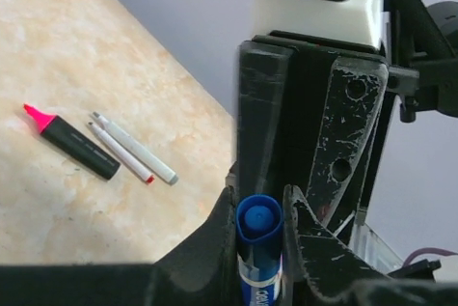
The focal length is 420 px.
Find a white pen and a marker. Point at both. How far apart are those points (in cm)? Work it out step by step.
White pen: at (142, 153), depth ≈ 43.7 cm
Marker: at (57, 131), depth ≈ 37.1 cm
Gap across the image ≈ 6.1 cm
Depth gap = 43.7 - 37.1 = 6.6 cm
Total distance = √(gap across the image² + depth gap²) = √(6.1² + 6.6²) = 9.0 cm
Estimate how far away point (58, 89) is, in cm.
42.6
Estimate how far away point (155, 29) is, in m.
0.696
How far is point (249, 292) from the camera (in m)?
0.141
